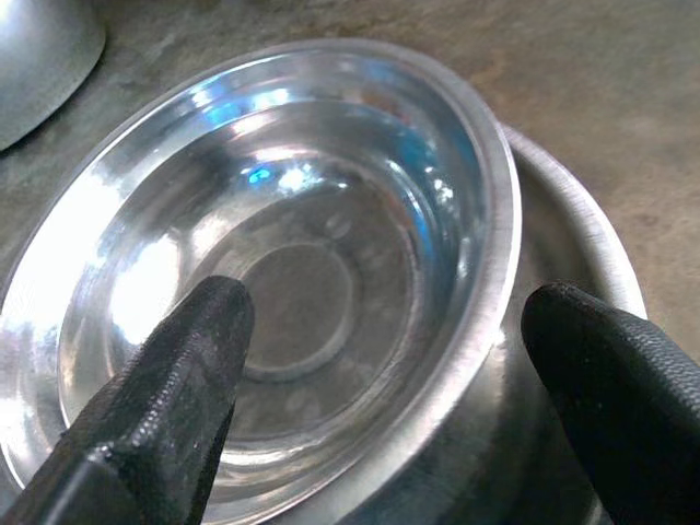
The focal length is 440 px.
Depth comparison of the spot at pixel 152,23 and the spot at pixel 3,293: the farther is the spot at pixel 152,23.
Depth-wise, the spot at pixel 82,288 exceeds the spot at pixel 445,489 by 0.05m.
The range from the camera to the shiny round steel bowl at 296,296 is 0.15m.
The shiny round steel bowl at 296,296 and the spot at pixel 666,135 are 0.14m apart.
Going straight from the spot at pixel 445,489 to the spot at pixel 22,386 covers 0.12m.
